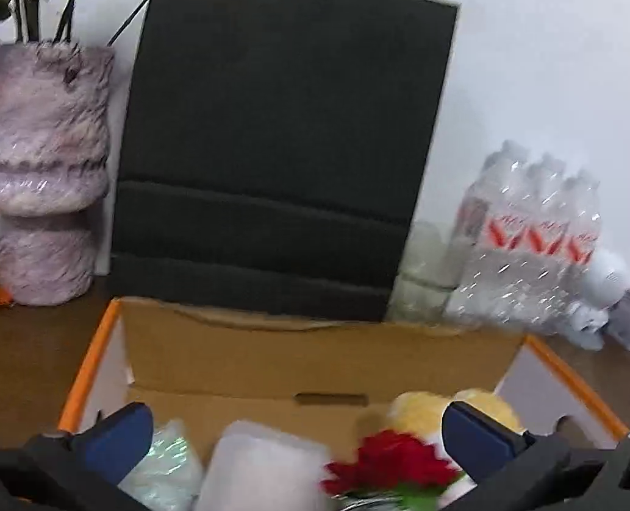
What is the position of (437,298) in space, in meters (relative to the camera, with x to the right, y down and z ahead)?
(0.138, 0.046, 0.497)

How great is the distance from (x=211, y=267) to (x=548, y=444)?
1.106 ft

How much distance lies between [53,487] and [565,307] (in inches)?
25.20

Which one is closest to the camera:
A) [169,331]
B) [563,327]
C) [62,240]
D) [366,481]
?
[366,481]

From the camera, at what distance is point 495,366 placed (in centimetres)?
36.5

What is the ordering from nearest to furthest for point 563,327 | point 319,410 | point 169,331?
point 169,331 → point 319,410 → point 563,327

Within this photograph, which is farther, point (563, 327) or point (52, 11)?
point (563, 327)

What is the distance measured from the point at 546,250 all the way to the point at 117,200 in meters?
0.470

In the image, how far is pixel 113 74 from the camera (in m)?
0.395

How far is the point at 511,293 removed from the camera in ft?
1.738

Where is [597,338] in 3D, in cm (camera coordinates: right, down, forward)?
(41.5, 11.3, 56.4)

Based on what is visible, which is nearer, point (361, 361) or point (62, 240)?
point (361, 361)

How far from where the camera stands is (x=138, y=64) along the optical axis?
32.2 cm

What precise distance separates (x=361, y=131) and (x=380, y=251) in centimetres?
10.7

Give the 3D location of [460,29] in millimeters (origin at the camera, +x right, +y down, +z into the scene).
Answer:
(164, -258, 452)

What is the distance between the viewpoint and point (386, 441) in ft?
0.657

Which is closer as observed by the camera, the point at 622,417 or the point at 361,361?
the point at 361,361

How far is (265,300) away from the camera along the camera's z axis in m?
0.403

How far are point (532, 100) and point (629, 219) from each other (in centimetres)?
26.4

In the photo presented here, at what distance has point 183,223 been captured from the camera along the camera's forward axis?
37.2cm

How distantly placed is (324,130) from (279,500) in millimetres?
280

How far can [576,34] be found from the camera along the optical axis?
0.466 m

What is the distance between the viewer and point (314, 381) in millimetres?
331
